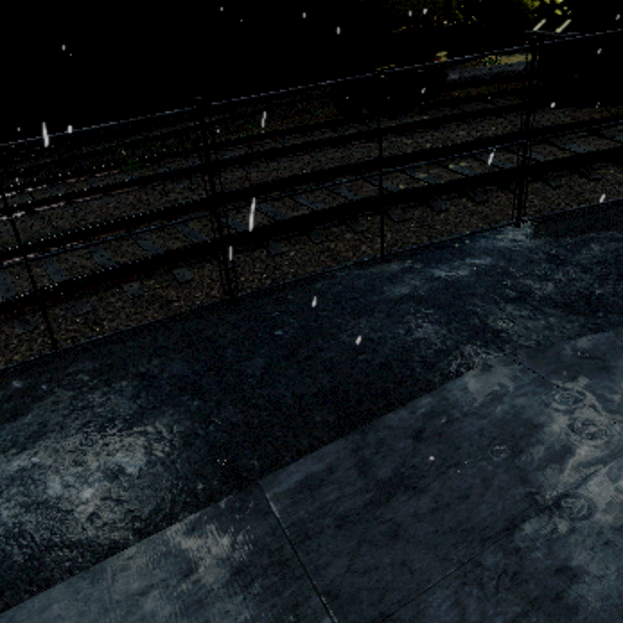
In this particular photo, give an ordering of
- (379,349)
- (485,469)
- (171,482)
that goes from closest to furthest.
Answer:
(485,469)
(171,482)
(379,349)

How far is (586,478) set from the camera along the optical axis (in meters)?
3.53

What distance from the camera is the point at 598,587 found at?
2.86 meters

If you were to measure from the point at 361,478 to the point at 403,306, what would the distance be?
9.16ft

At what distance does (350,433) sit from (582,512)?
1463 mm

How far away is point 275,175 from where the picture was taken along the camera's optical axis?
11.7 m

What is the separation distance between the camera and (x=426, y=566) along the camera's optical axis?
9.91ft

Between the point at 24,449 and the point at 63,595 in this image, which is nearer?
the point at 63,595

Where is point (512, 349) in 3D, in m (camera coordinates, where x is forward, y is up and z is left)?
(5.43, -0.37, -1.80)

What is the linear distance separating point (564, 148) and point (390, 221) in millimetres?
4363

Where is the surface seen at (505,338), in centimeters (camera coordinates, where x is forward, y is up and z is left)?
(558, -28, -178)

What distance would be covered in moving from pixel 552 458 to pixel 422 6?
30173 mm

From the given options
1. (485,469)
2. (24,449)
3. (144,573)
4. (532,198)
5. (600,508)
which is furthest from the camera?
(532,198)

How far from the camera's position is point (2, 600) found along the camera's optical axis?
3245 mm

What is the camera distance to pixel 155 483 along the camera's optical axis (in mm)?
4021

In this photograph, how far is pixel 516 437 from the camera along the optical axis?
3.90m

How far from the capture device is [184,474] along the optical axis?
4.11m

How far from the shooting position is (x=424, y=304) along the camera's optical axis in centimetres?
615

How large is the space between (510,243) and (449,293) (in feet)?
5.05

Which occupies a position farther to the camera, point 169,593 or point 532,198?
point 532,198

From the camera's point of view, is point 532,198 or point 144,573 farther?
point 532,198

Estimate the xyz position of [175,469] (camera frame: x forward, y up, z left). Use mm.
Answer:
(4141, -1194, 1032)

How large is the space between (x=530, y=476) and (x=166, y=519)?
7.77ft
